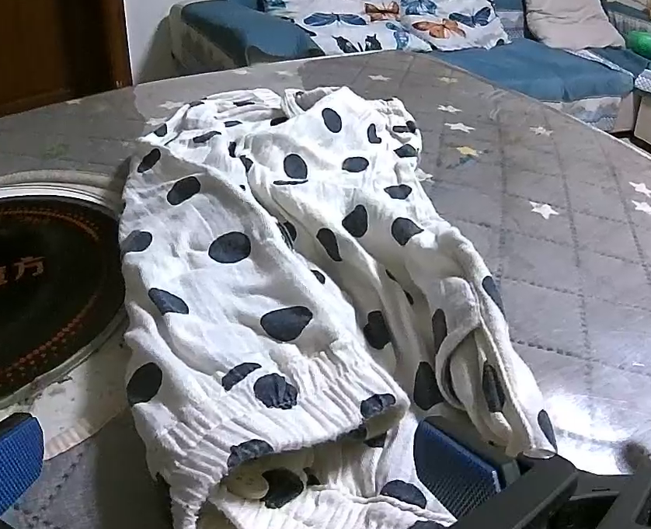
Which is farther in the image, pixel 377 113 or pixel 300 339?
pixel 377 113

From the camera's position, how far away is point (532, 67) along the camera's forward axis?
2112 millimetres

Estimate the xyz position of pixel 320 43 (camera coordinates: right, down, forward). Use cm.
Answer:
(0.1, -78.1, 194.6)

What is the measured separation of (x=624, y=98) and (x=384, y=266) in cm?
248.0

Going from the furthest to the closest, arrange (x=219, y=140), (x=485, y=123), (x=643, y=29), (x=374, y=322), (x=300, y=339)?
(x=643, y=29)
(x=485, y=123)
(x=219, y=140)
(x=374, y=322)
(x=300, y=339)

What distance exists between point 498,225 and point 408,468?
218mm

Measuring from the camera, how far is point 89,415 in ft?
0.752

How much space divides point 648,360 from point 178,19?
2061 mm

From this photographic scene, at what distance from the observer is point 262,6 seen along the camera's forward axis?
207.2 cm

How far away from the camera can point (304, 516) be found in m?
0.183

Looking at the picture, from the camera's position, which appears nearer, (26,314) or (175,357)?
(175,357)

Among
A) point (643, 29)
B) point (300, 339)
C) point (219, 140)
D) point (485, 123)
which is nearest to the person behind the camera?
point (300, 339)

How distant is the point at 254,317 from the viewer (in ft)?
0.797

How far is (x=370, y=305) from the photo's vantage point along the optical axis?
279 mm

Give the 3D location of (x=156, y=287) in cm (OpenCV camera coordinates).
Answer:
(-7.5, 1.0, 24.9)

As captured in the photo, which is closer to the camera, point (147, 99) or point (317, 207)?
point (317, 207)

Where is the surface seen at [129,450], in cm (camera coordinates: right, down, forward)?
(-7.7, 7.5, 21.4)

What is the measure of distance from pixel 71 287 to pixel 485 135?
38.6 centimetres

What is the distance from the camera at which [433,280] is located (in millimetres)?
252

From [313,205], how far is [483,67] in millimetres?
1928

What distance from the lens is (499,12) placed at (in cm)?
253.5

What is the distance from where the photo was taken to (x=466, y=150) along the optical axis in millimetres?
482

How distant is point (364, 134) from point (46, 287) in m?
0.274
